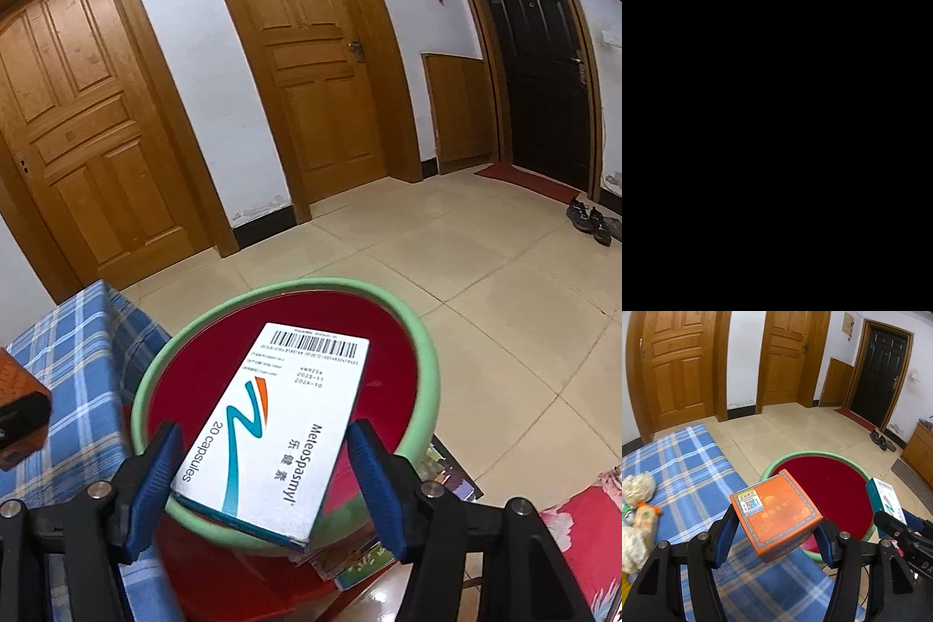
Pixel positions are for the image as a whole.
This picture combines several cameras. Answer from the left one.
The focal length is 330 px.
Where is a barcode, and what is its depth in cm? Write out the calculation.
Pixel: (313, 343)
Opposite edges: (273, 337), (357, 351)
Size in pixels = sqrt((357 - 273)^2 + (351 - 337)^2) = 85 px
Real size: about 3.5 cm
Distance = focal length * real size / size in pixels = 330 * 3.5 / 85 = 13.6 cm
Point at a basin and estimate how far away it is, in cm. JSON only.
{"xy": [285, 291], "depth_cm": 32.4}
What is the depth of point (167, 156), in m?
1.45
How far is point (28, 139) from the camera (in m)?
1.10
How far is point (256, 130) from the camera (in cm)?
134.4
